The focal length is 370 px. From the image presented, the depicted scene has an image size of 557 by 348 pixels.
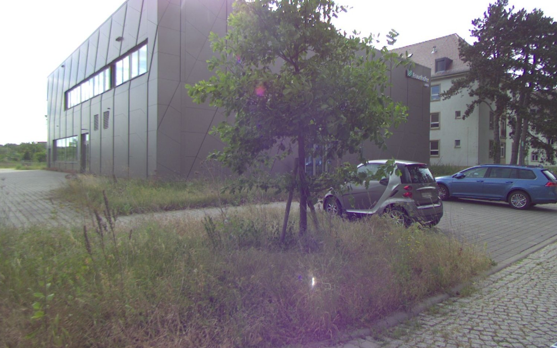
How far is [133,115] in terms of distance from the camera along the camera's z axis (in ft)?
64.1

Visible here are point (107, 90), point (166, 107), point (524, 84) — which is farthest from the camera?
point (524, 84)

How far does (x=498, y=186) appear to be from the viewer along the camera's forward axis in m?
13.2

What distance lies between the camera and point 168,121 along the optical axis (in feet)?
58.2

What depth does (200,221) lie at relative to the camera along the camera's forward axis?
24.4 feet

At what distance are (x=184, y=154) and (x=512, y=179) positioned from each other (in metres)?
14.0

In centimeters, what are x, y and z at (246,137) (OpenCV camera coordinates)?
(-51, -56, 585)

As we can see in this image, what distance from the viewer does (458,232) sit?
27.3ft

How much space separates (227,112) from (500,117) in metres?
51.2

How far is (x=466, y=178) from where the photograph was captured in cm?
1396

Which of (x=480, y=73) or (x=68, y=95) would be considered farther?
(x=480, y=73)

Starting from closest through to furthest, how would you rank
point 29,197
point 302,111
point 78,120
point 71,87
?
point 302,111 → point 29,197 → point 78,120 → point 71,87

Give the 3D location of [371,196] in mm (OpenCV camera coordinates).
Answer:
(1821, 432, 7317)

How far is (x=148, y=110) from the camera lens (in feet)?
59.3

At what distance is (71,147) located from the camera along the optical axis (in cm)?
3118

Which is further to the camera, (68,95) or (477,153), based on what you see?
(477,153)

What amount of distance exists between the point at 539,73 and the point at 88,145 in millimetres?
39867

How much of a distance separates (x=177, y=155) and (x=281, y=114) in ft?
44.9

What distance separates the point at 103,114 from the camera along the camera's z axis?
2359cm

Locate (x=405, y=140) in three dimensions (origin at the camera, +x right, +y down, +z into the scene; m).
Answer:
(11.04, -2.87, 32.30)

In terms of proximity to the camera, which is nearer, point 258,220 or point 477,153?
point 258,220

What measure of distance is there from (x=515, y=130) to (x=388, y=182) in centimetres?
4444

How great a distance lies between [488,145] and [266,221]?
45407 millimetres
